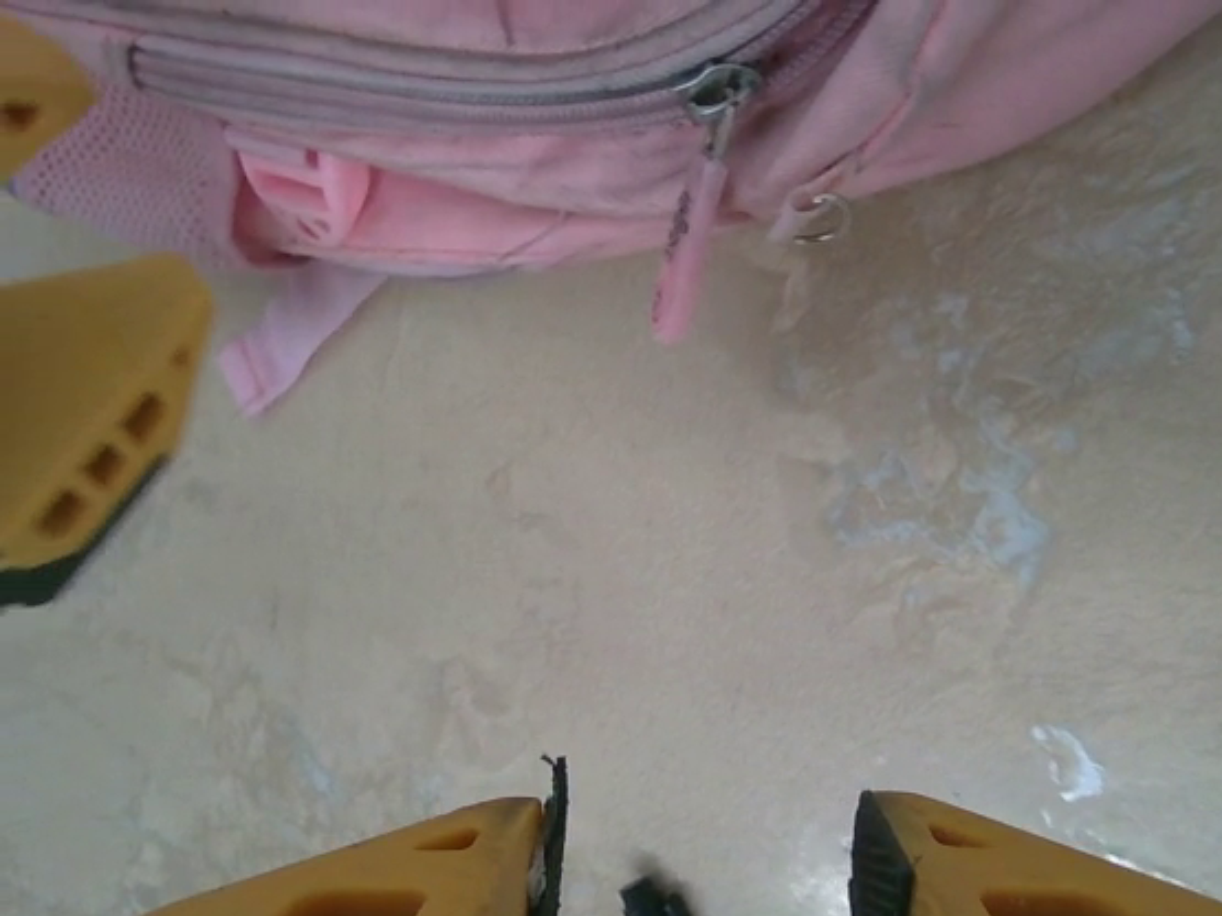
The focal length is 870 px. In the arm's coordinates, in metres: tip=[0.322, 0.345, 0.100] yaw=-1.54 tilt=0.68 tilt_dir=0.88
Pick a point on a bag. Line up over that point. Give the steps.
Bag: pixel (553, 155)
Going straight down, the gripper lands at: (937, 685)
Gap right in the image ≈ -0.057 m
Gap up in the image ≈ 0.098 m
Image right, in the arm's axes = (cos(yaw), sin(yaw)) = (cos(-1.54), sin(-1.54)) = (0.031, -1.000)
Image up, in the arm's axes = (-sin(yaw), cos(yaw)) = (1.000, 0.031)
Move = gap right · image right + gap up · image up = -0.057 · (0.031, -1.000) + 0.098 · (1.000, 0.031) = (0.096, 0.060) m
Target = tip + move = (0.322, 0.345) + (0.096, 0.060) = (0.418, 0.405) m
Distance to move = √(0.096² + 0.060²) = 0.113 m
Lined up already (within 0.02 m)? 0.113 ≥ 0.02, so no
